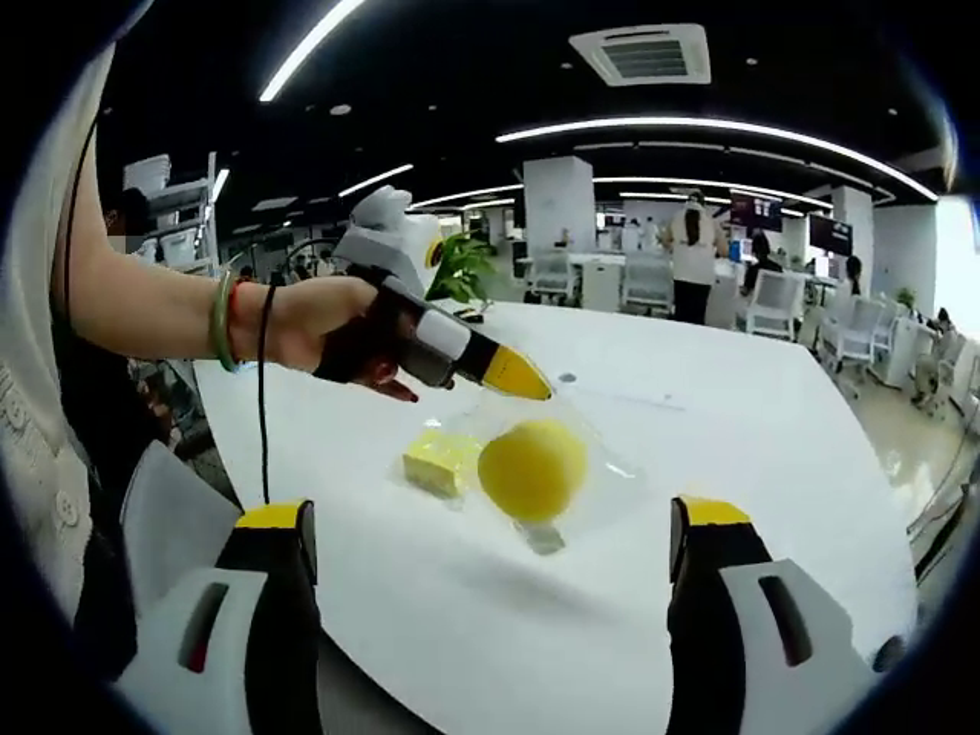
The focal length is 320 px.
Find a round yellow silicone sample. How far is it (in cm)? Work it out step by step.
Position in the image: (532, 467)
Opposite edges: (497, 505), (570, 432)
Size in the image = sqrt((570 - 497)^2 + (505 - 432)^2) = 103 px
Physical size: about 7.3 cm
Depth = focal length * physical size / size in the image = 320 * 7.3 / 103 = 22.7 cm
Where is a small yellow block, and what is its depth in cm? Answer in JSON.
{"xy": [437, 460], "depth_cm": 38.1}
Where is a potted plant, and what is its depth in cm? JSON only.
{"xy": [460, 268], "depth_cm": 86.5}
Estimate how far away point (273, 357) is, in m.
0.195
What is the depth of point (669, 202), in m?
4.796
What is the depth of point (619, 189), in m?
5.104
